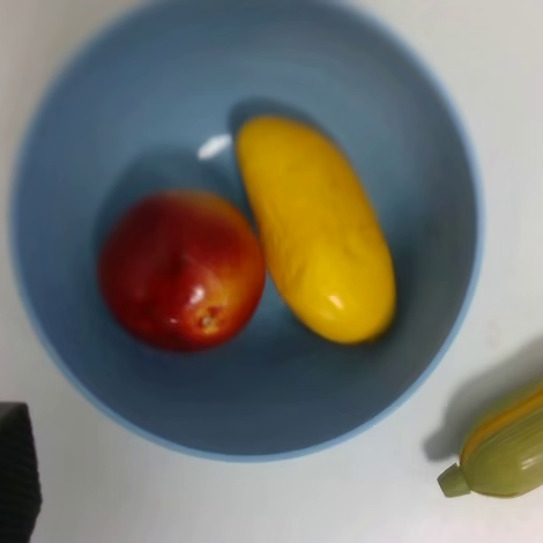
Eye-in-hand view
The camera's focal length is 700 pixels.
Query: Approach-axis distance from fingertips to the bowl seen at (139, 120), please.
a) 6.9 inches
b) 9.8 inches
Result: b) 9.8 inches
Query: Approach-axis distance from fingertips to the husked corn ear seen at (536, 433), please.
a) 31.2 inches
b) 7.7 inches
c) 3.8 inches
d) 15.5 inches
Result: b) 7.7 inches
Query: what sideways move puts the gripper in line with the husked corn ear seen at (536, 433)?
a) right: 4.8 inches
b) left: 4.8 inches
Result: a) right: 4.8 inches
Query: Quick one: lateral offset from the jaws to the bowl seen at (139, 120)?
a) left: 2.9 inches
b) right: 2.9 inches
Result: a) left: 2.9 inches
